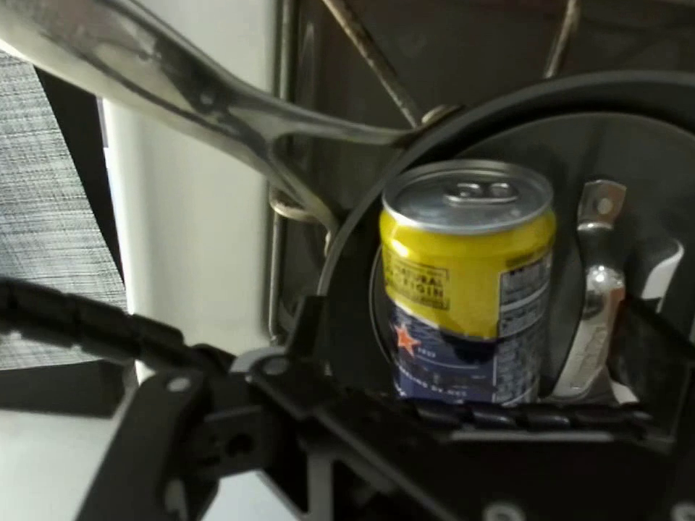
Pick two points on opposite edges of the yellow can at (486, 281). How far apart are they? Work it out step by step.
Actual size ≈ 5.3 cm
Edge pixels: (383, 277), (549, 284)
Size in pixels = √((549 − 383)² + (284 − 277)²) = 166 px
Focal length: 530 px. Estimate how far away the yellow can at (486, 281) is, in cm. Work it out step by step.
Depth = focal length × actual size ÷ size in pixels = 530 × 5.3 ÷ 166 = 16.9 cm
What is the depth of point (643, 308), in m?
0.147
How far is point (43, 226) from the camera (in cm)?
45.6
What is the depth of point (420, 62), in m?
0.239
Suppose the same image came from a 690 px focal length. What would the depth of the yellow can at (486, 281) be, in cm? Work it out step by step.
Depth = focal length × actual size ÷ size in pixels = 690 × 5.3 ÷ 166 = 22.0 cm
